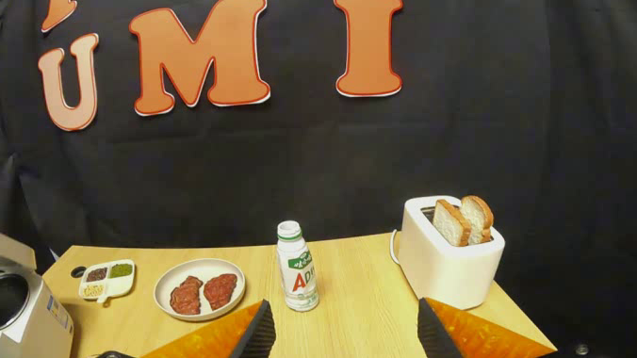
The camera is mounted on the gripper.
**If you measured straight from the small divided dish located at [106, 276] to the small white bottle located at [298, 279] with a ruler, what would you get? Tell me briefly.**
roughly 50.0 centimetres

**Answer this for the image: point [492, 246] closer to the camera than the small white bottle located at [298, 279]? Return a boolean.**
true

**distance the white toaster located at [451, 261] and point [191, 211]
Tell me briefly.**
Estimated: 62.5 centimetres.

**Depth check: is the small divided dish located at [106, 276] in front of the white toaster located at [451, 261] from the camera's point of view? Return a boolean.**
false

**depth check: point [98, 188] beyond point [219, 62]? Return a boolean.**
true

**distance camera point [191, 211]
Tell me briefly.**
72.5 centimetres or so.

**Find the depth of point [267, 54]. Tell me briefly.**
58.0 centimetres, roughly.

